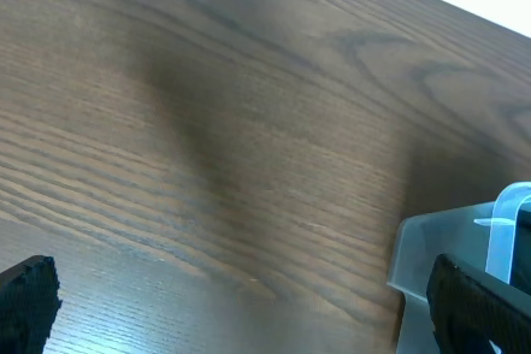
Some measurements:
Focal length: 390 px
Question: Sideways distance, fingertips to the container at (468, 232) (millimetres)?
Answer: Right by 161 mm

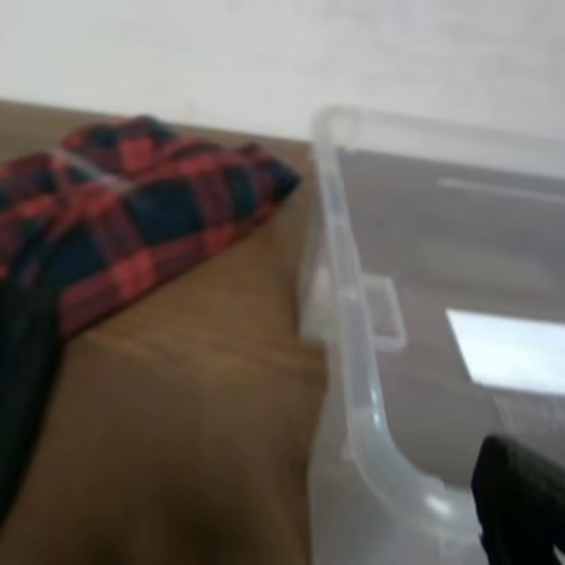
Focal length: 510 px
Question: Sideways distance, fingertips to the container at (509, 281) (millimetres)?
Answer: Right by 229 mm

